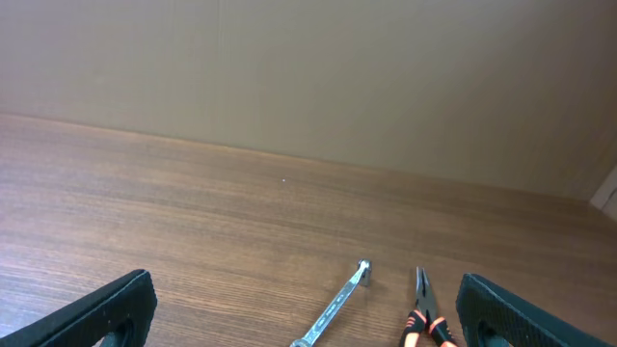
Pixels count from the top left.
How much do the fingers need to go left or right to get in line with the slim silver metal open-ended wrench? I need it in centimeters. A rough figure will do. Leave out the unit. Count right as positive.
6
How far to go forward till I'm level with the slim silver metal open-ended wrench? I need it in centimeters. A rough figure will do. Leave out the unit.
18
